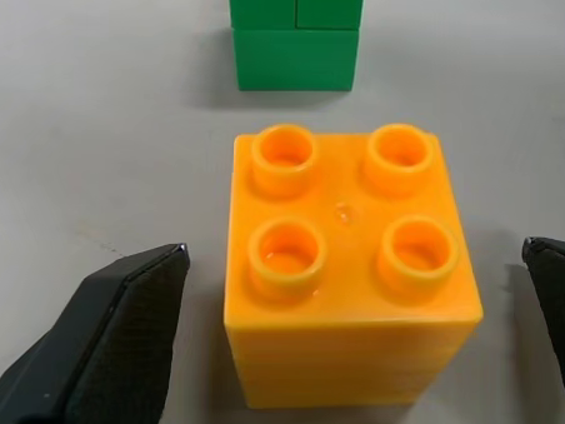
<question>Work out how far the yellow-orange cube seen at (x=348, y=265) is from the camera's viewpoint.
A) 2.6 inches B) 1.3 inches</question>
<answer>A)</answer>
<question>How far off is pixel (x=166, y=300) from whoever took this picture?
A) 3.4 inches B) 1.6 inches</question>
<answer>A)</answer>
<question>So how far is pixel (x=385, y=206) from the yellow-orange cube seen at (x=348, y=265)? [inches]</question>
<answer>0.5 inches</answer>
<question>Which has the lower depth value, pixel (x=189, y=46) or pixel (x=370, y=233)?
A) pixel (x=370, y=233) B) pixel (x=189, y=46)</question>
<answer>A)</answer>
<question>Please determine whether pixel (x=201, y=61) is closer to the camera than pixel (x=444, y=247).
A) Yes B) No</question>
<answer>B)</answer>
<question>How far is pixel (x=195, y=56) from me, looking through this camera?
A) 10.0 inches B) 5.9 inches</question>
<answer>B)</answer>
